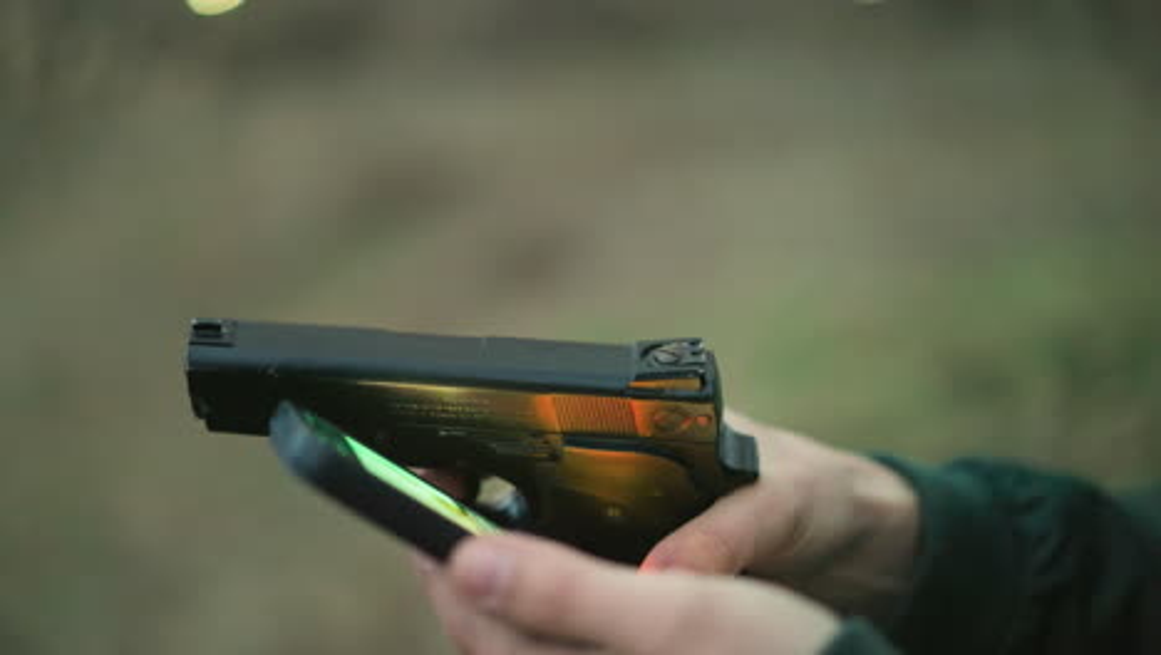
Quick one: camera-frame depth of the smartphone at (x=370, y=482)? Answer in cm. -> 43.1 centimeters
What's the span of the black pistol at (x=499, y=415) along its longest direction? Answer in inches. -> 7.6 inches
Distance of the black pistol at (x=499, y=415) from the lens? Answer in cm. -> 50.2 centimeters
